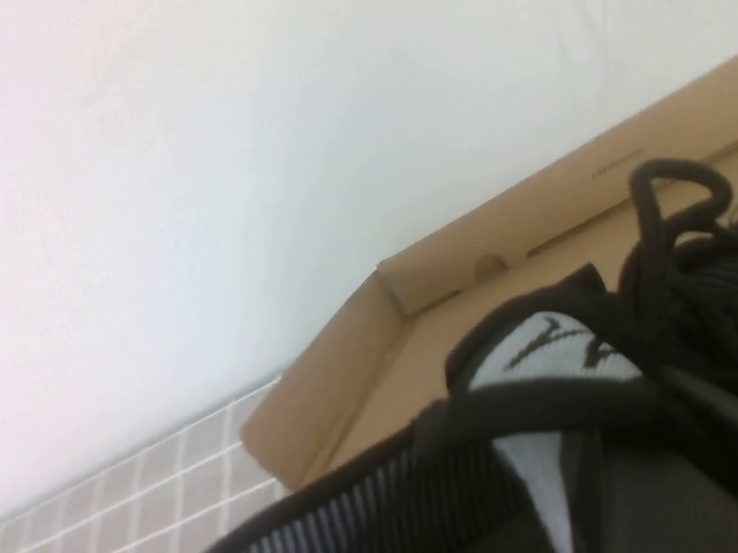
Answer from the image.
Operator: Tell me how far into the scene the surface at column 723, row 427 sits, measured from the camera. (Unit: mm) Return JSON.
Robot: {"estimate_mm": 93}
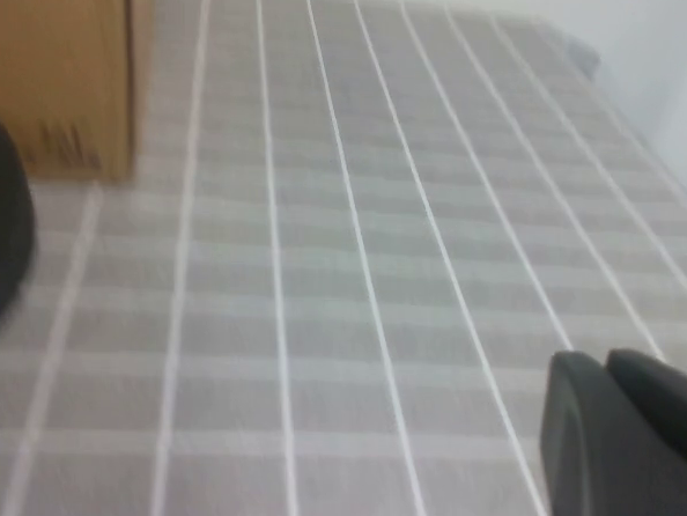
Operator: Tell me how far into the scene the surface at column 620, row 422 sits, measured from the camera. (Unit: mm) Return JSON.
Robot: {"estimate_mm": 92}
